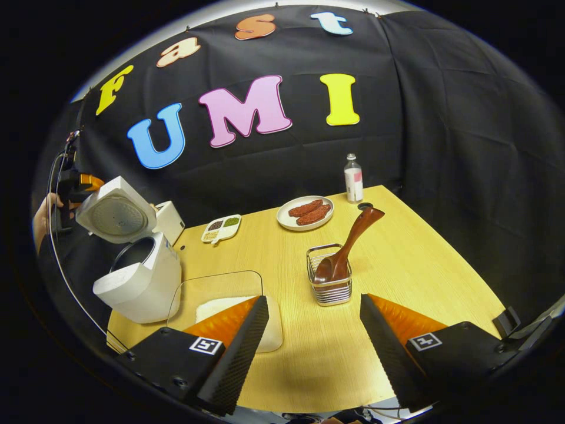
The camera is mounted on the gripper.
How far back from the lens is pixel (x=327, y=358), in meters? 0.21m
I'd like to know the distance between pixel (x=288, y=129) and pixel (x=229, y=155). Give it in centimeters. 27cm
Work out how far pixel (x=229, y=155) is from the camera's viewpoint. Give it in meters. 0.74m
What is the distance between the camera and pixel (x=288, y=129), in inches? 28in
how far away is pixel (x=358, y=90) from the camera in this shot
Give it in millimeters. 623mm
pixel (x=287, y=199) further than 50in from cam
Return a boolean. false
